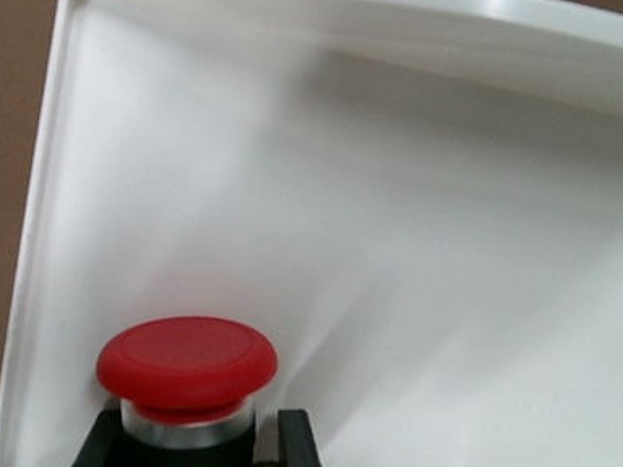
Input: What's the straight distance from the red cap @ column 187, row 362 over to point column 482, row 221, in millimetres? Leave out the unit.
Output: 80
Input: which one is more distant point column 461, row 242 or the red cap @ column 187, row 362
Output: point column 461, row 242
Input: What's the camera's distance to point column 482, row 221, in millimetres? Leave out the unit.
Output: 159
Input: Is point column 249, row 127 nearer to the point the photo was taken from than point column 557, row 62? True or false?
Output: False
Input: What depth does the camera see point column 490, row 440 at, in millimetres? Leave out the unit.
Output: 170
